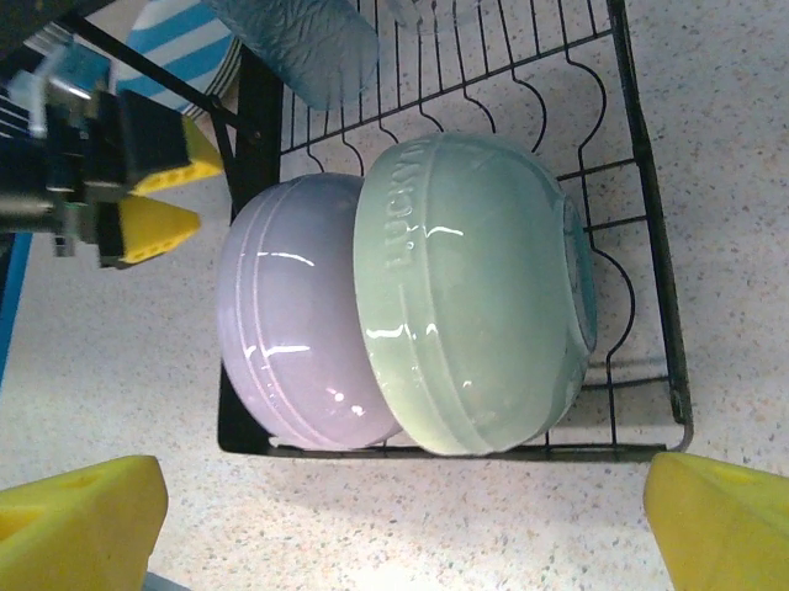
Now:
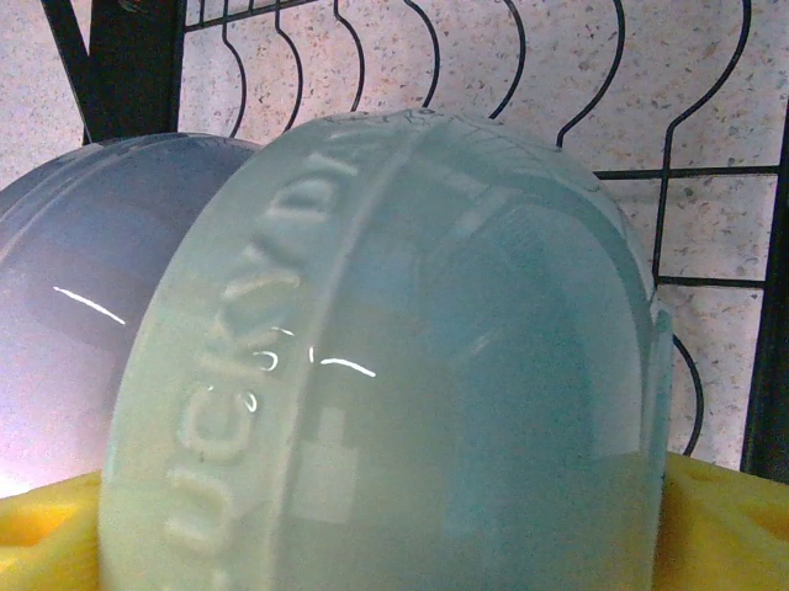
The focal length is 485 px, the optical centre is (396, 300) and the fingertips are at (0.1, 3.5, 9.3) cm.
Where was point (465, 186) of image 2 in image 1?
[472, 150]
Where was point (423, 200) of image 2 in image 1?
[453, 156]
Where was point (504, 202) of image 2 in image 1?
[491, 155]
